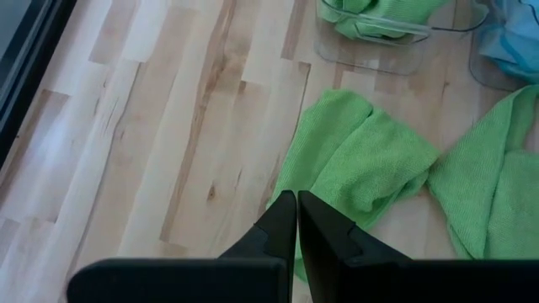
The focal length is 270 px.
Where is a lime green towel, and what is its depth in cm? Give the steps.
Position in the image: (354, 160)
Edge pixels: (292, 142), (415, 192)
Apparent span = √((415 − 292)² + (192 − 142)²) = 133 px
True span ≈ 15.2 cm
Distance = focal length × true span / apparent span = 270 × 15.2 / 133 = 30.9 cm
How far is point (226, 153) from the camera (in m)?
0.34
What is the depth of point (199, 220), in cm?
32.9
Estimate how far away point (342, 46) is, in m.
0.37
